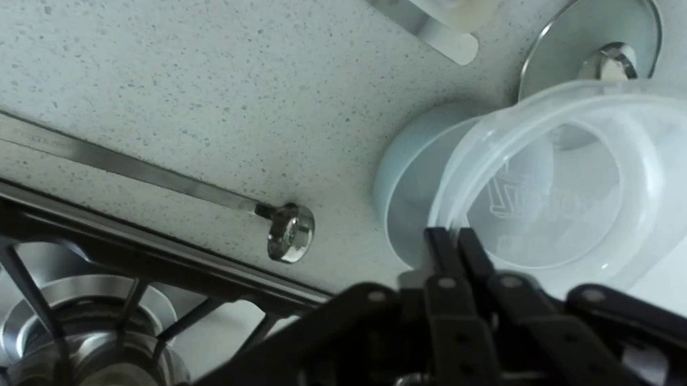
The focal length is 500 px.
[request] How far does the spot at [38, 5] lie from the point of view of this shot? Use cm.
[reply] 33.2 cm
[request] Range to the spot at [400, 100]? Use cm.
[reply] 45.6 cm
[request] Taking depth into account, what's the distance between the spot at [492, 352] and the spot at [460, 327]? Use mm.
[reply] 9 mm
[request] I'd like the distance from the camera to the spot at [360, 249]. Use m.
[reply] 0.536 m
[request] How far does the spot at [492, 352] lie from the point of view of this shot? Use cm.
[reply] 9.2 cm
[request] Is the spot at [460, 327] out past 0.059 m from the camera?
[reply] yes
